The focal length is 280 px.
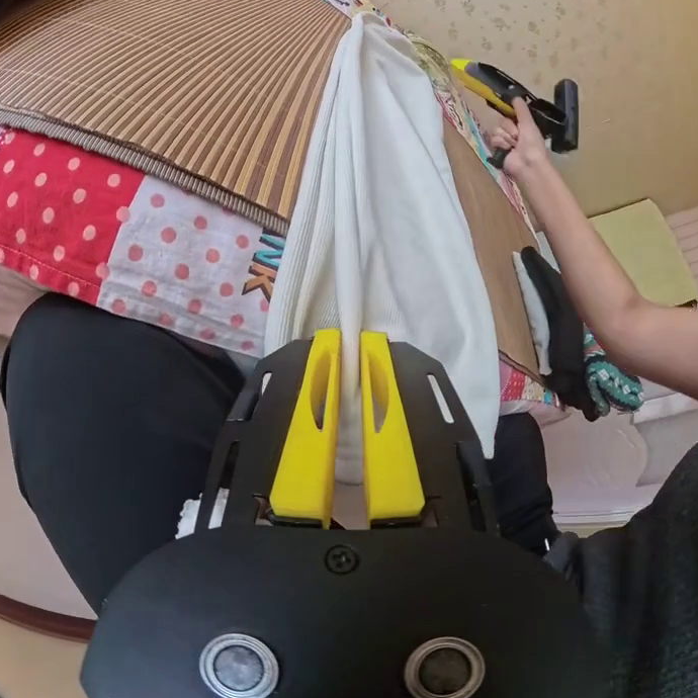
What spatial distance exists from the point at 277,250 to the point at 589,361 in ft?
2.922

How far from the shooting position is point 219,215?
0.158m

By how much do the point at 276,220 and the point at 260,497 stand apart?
172 millimetres

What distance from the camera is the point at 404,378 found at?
97 mm

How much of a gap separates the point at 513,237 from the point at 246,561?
1.036 metres

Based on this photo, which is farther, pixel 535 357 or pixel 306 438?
pixel 535 357

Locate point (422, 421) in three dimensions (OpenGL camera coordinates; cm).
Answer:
(2.2, -2.2, -8.3)

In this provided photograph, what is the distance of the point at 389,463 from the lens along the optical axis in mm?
72

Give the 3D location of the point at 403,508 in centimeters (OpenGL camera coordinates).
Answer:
(1.3, -3.8, -6.2)

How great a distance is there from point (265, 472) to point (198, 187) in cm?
16.6

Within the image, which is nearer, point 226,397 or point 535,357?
point 226,397

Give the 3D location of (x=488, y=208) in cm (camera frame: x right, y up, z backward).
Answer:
(38.5, 38.6, -67.6)

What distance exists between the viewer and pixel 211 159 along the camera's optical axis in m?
0.152

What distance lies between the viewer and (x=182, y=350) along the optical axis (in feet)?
0.539

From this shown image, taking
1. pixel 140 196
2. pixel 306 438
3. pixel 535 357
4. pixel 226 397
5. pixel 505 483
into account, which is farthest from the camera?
pixel 535 357

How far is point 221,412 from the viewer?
168 mm

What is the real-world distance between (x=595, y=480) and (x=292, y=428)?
2.745 m

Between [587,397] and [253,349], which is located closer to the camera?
[253,349]

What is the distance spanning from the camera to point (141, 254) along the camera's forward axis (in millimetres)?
132

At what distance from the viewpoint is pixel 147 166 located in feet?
0.397

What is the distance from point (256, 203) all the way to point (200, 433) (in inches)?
5.83

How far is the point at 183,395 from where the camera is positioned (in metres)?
0.153

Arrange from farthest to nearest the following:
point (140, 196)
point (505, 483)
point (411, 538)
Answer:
point (505, 483)
point (140, 196)
point (411, 538)
